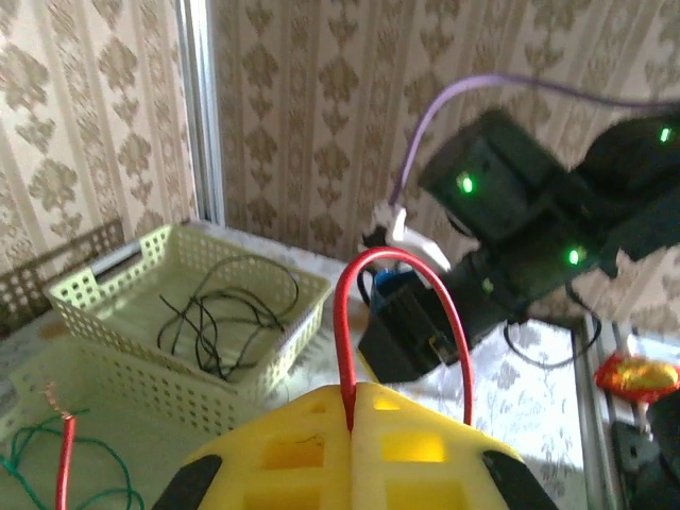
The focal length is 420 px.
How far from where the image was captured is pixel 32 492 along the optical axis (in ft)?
1.213

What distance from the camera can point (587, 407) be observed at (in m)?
0.521

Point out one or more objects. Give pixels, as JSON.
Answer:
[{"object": "red cable", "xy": [342, 319]}, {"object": "black cable", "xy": [202, 319]}]

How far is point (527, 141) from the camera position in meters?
0.238

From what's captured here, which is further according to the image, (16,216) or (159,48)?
(159,48)

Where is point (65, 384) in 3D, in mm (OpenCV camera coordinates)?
(-298, 137, 438)

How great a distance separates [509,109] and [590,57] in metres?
0.108

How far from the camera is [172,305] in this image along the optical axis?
600 mm

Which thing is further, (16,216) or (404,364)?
(16,216)

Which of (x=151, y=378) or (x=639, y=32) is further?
(x=639, y=32)

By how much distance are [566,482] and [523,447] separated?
5.1 cm

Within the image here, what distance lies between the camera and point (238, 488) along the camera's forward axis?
0.057 meters

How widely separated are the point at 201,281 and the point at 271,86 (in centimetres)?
34.3

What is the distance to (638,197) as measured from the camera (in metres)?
0.226

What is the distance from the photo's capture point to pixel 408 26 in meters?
0.571

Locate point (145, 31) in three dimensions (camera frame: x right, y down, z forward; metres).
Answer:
(-0.299, -0.338, 0.617)

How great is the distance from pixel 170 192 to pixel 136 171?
0.093 metres

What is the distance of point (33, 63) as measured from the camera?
48.8cm
